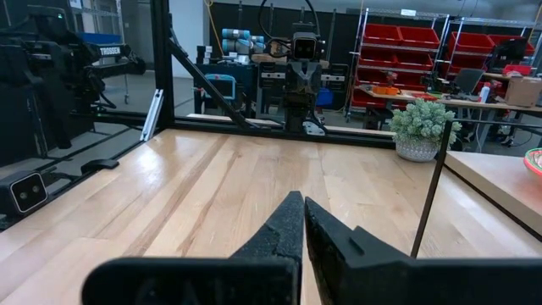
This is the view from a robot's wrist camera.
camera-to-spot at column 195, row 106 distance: 288.1 cm
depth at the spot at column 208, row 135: 72.5 cm
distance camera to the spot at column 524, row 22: 352.0 cm
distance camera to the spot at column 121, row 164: 53.1 cm
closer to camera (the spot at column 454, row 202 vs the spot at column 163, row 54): The spot at column 454, row 202
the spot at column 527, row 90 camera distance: 258.3 cm
